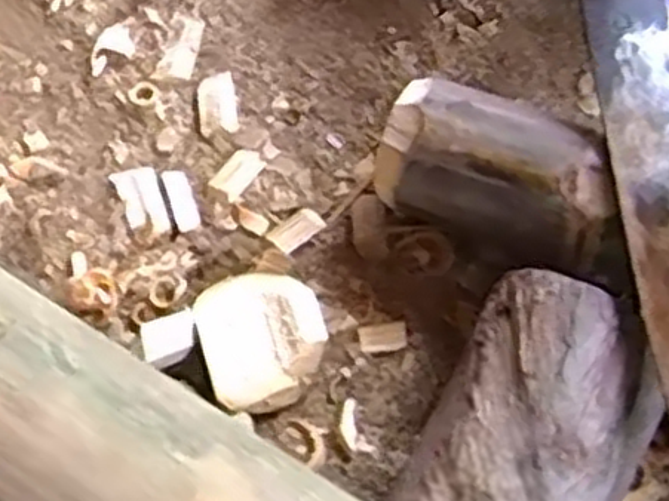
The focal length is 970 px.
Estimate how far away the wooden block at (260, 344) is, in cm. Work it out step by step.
Opposite edges: (260, 273), (260, 414)
Real size ~ 5.6 cm
Apparent size = 414 - 273 = 141 px
Distance from the camera = focal length * real size / apparent size = 970 * 5.6 / 141 = 38.5 cm
